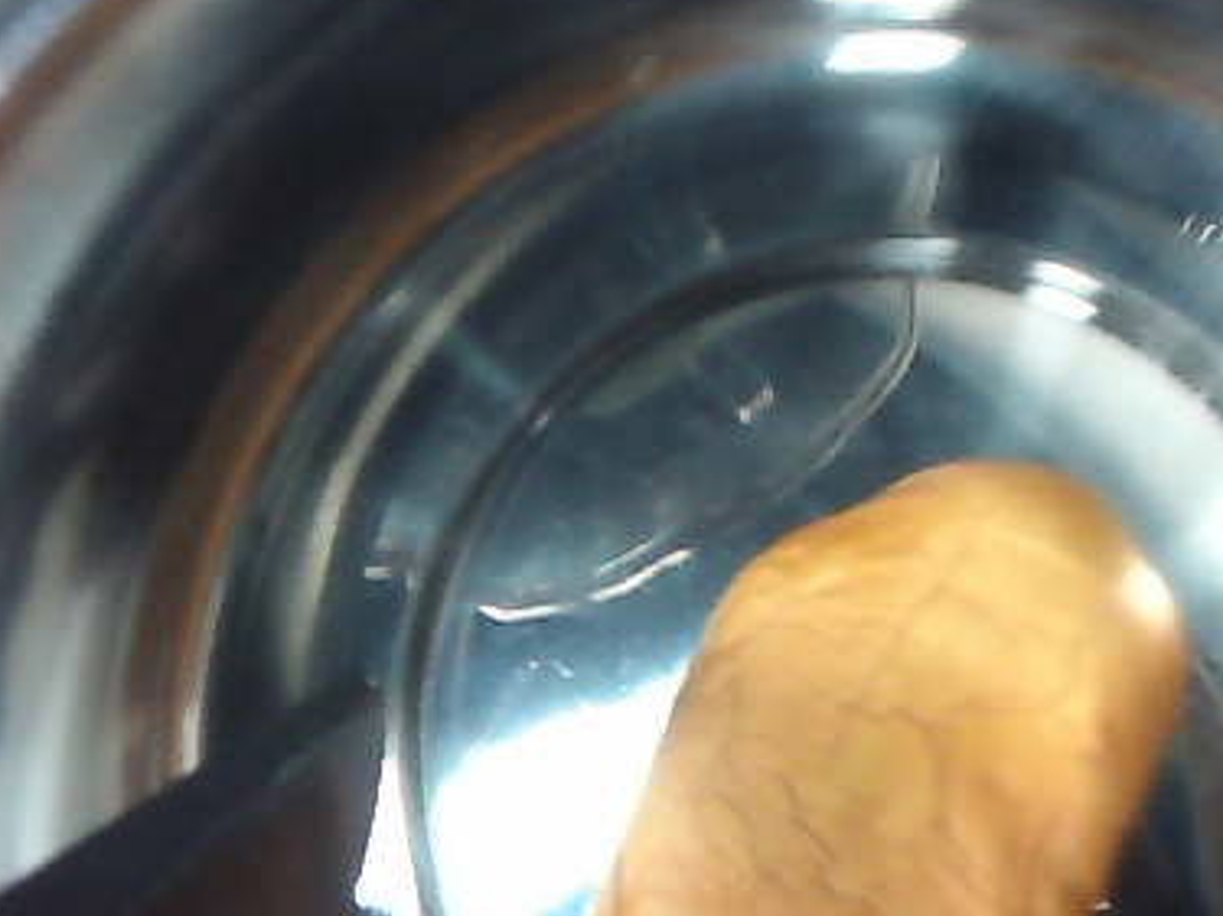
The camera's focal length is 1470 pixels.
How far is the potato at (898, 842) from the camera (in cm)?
13.7
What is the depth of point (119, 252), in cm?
17.1
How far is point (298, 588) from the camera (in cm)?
20.5
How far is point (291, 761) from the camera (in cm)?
10.6
